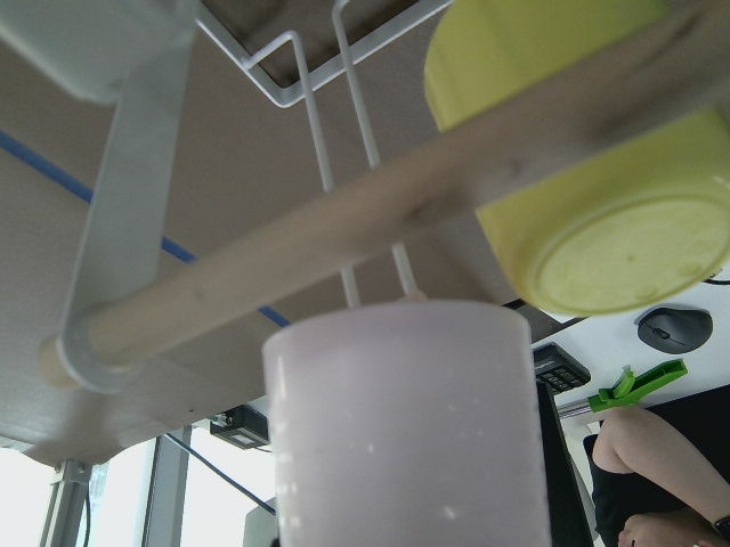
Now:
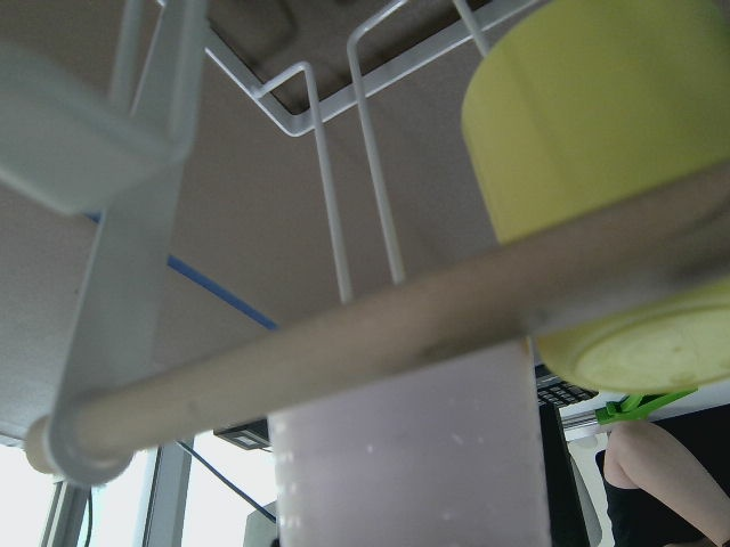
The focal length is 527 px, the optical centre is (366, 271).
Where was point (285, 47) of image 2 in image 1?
[273, 18]
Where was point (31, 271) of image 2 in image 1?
[27, 258]
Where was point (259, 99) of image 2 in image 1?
[249, 70]
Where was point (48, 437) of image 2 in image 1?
[62, 344]
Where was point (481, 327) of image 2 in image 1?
[462, 183]
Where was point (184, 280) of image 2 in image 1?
[178, 264]
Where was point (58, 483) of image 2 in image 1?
[55, 484]
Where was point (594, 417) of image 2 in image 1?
[588, 405]
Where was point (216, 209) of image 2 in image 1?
[209, 187]
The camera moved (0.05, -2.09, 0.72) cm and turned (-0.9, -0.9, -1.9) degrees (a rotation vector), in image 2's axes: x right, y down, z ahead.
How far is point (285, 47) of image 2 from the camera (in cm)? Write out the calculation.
Same point in image 1: (273, 18)
Lens distortion: small
Corrected for the turn = (273, 18) rotated by (0.9, 0.9, 1.9) degrees = (289, 6)
Disparity in y = 6 - 47 = -41 px
Pixels from centre = 6 - 271 = -265 px
Depth = (focal length · move down - pixels from centre · move ahead) / disparity = (527 · (-2.09) - (-265) · 0.72) / (-41) = (-1101.43 - (-190.8)) / (-41) = -910.63 / (-41) = 22.2 cm
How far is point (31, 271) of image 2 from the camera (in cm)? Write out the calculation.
Same point in image 1: (27, 258)
Lens distortion: small
Corrected for the turn = (27, 258) rotated by (0.9, 0.9, 1.9) degrees = (39, 239)
Disparity in y = 239 - 271 = -32 px
Pixels from centre = 239 - 271 = -32 px
Depth = (focal length · move down - pixels from centre · move ahead) / disparity = (527 · (-2.09) - (-32) · 0.72) / (-32) = (-1101.43 - (-23.04)) / (-32) = -1078.39 / (-32) = 33.7 cm
